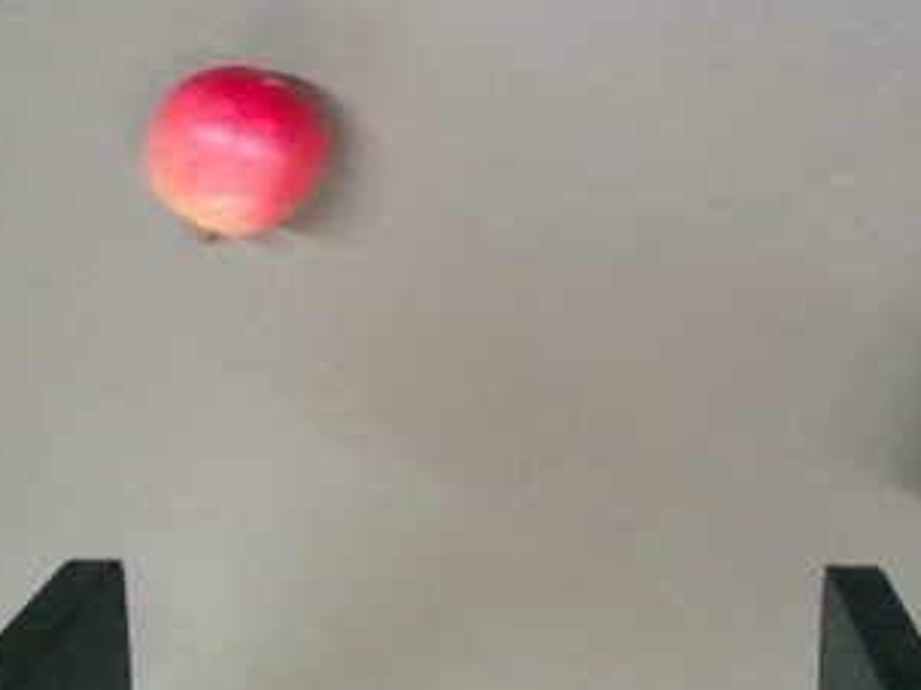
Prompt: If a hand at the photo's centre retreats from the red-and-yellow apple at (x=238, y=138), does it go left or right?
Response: Right

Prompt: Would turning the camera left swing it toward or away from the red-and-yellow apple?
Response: Toward

